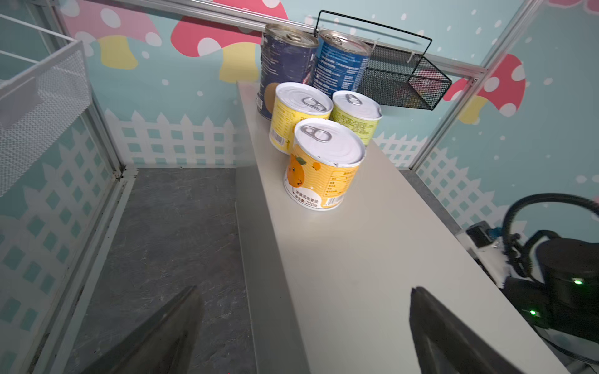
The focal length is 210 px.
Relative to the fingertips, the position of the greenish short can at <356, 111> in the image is higher.
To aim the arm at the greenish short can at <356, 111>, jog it 2.9 inches right and 1.6 inches up.
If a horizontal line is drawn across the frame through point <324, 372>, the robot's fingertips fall above it.
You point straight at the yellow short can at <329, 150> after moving 1.1 inches right and 0.9 inches up.
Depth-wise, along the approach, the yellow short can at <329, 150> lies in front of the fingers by 5.1 inches.
